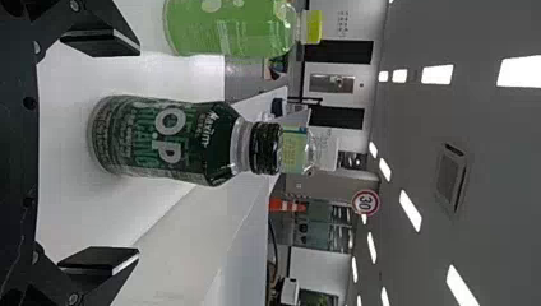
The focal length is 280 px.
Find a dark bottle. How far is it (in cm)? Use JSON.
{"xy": [190, 143], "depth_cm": 17.6}
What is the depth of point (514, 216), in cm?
246.5
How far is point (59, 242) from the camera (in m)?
0.182
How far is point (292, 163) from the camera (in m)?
0.299
